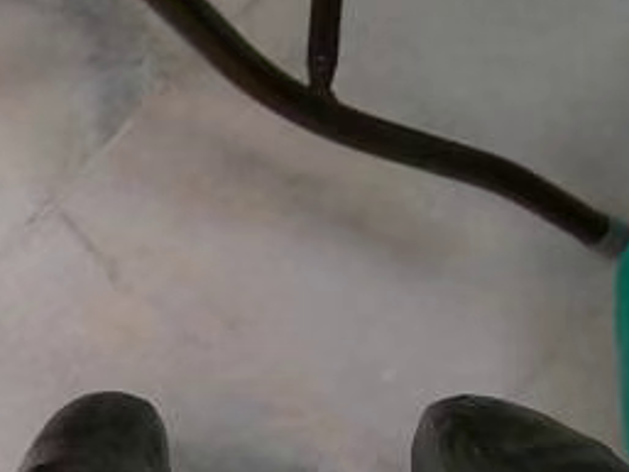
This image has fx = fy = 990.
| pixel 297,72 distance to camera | 74.1 cm |
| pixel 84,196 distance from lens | 70.5 cm |
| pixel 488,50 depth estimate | 75.1 cm |
